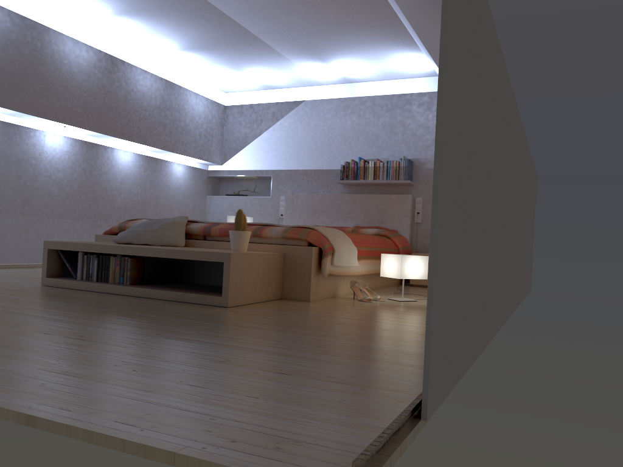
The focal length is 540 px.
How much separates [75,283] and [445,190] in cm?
291

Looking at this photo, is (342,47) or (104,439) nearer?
(104,439)

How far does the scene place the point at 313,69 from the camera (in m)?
6.22

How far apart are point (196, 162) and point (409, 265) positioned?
13.9ft

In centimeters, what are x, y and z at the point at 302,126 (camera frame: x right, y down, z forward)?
(-11, -139, 696)

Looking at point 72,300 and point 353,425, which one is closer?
point 353,425

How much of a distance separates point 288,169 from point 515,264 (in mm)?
4029

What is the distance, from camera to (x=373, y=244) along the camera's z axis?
4563 mm

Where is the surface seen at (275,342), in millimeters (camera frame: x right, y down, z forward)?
(-137, 419, 2083)

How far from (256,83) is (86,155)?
7.75 ft

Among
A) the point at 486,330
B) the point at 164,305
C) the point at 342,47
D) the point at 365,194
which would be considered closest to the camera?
the point at 486,330

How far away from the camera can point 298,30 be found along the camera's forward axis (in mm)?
5110

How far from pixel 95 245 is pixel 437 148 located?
109 inches

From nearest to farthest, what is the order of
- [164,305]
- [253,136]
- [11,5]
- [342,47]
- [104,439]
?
[104,439] < [164,305] < [11,5] < [342,47] < [253,136]

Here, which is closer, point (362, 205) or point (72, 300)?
point (72, 300)

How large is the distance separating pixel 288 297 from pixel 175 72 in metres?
4.04

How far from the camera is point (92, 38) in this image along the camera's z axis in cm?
534

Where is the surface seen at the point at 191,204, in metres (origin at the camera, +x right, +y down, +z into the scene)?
(-1.61, -0.39, 7.25)

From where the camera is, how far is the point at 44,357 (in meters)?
1.65

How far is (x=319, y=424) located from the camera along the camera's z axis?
1164mm

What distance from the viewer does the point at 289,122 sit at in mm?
7038

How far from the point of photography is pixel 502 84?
2.34 m

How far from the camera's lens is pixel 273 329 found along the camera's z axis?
2.36 metres
